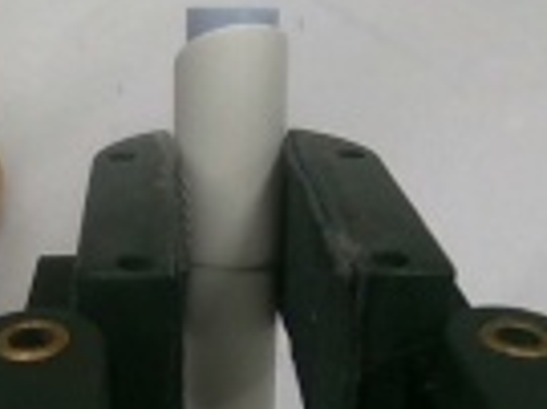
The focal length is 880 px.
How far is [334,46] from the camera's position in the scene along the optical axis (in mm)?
218

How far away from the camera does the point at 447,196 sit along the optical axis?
199 millimetres

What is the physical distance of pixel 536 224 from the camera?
0.646ft

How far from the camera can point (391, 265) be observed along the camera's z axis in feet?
0.268

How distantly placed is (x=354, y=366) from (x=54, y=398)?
0.028 m

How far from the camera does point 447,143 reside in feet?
0.675

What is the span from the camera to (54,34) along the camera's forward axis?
0.218m

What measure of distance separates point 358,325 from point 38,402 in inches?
1.16

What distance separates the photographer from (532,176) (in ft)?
0.665

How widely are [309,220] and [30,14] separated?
153 mm

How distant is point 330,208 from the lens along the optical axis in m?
0.090

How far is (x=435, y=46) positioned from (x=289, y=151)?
5.04 inches

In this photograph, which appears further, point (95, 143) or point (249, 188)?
point (95, 143)

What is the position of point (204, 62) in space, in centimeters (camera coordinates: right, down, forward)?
(-0.8, -1.5, 9.5)

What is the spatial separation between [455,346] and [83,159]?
5.52 inches

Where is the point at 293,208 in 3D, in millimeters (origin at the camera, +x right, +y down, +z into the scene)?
(2, 1, 97)

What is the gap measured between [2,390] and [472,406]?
3.8 cm

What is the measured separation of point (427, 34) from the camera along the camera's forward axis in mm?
220

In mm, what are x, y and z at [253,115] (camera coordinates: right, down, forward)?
(-2, -9, 95)

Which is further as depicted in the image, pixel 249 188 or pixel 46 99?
pixel 46 99
